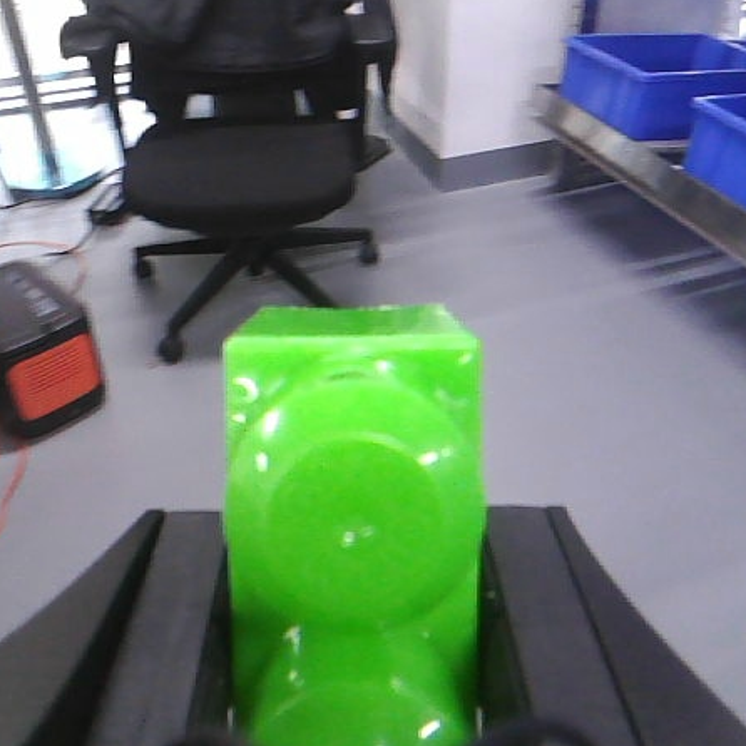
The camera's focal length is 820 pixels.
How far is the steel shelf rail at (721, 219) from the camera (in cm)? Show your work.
Real span ≈ 8.8 cm
Edges: (707, 240), (732, 203)
Apparent span = √((732 - 707)² + (240 - 203)²) = 45 px
Distance from the camera = focal length × real span / apparent span = 820 × 8.8 / 45 = 160.4 cm
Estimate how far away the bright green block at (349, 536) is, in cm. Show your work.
Real span ≈ 3.0 cm
Edges: (226, 536), (482, 536)
Apparent span = 482 - 226 = 256 px
Distance from the camera = focal length × real span / apparent span = 820 × 3.0 / 256 = 9.6 cm
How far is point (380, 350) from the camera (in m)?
0.102
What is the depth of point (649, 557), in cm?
139.4
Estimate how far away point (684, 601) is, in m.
1.329
